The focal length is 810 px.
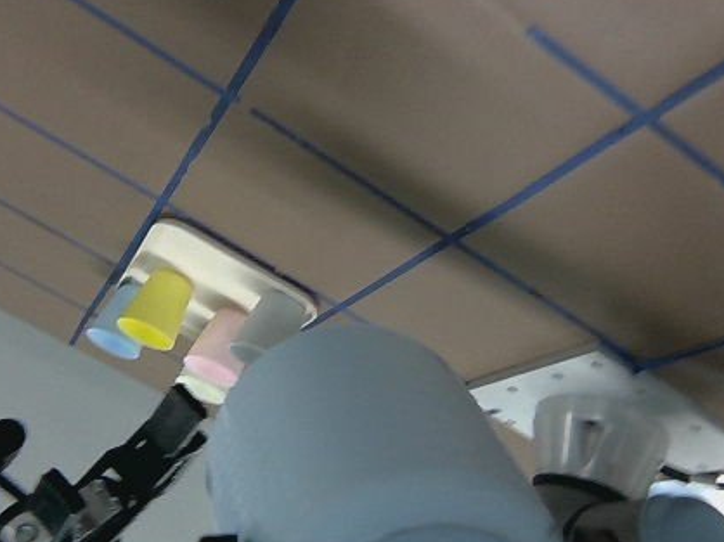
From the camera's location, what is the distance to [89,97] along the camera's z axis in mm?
764

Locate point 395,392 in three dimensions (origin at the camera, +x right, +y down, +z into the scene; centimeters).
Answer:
(0.7, 2.4, 15.9)

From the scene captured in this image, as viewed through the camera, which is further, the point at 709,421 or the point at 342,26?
the point at 709,421

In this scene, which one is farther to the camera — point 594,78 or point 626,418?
point 626,418

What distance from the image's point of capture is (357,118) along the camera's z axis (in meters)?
0.650

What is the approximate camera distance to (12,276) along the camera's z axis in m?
1.281

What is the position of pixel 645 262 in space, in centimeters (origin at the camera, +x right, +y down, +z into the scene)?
(23.5, -0.7, 67.3)

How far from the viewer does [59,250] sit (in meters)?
1.116

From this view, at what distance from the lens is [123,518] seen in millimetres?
442

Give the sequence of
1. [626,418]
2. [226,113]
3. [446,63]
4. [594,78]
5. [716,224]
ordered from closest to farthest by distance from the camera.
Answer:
[594,78]
[446,63]
[716,224]
[226,113]
[626,418]

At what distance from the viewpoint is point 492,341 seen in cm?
88.9

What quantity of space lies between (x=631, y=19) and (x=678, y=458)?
624mm

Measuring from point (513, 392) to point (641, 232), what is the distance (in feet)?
1.159

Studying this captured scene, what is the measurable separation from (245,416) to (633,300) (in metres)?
0.613

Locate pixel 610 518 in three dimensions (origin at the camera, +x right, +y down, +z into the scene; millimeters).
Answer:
(235, 234, 763)

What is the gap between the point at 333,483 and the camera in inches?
5.24

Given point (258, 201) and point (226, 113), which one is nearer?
point (226, 113)

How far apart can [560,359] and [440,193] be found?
264mm

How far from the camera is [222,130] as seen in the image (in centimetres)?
73.1

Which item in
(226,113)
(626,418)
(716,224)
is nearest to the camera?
(716,224)

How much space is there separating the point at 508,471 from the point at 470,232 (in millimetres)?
596

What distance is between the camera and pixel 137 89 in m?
0.725

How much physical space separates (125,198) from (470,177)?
0.436 m
